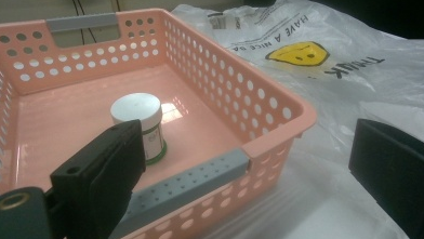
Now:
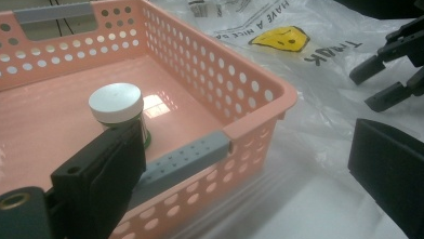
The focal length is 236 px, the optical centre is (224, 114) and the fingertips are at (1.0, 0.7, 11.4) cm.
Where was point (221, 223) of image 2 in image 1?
[234, 238]
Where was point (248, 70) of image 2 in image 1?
[266, 87]
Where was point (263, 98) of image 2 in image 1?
[281, 116]
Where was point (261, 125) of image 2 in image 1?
[280, 144]
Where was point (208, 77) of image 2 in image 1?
[225, 90]
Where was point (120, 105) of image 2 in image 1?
[140, 115]
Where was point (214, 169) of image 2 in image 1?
[230, 185]
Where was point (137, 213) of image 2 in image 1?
[154, 226]
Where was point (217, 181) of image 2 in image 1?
[232, 196]
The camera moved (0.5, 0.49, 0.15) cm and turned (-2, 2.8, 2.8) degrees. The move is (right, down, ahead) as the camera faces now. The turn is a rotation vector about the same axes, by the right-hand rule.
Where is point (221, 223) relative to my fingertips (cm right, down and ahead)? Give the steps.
Same point in image 1: (234, 238)
Lens distortion: small
Without the rotation = (234, 238) rotated by (2, -2.8, -2.8) degrees = (228, 227)
Shift in x = 228 - 221 = 7 px, too small to triangulate
Estimated depth ≈ 17.6 cm
Right of the camera = (x - centre x) × depth / focal length = (221 - 224) × 17.6 / 236 = -0.2 cm
Down from the camera = (y - centre y) × depth / focal length = (223 - 114) × 17.6 / 236 = 8.1 cm
From the fingertips = (right, down, depth) - fingertips = (-0.2, 8.1, 17.6) - (1.0, 0.7, 11.4) = (-1.2, 7.4, 6.2) cm
Would closing now pinch that exact spot? no
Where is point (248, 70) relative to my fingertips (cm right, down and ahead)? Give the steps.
Same point in image 1: (266, 87)
Lens distortion: small
Without the rotation = (266, 87) rotated by (2, -2.8, -2.8) degrees = (253, 77)
Shift in y = 77 - 70 = 7 px, too small to triangulate
Estimated depth ≈ 18.6 cm
Right of the camera = (x - centre x) × depth / focal length = (248 - 224) × 18.6 / 236 = 1.9 cm
Down from the camera = (y - centre y) × depth / focal length = (70 - 114) × 18.6 / 236 = -3.5 cm
From the fingertips = (right, down, depth) - fingertips = (1.9, -3.5, 18.6) - (1.0, 0.7, 11.4) = (0.9, -4.2, 7.2) cm
Would closing now pinch that exact spot? no
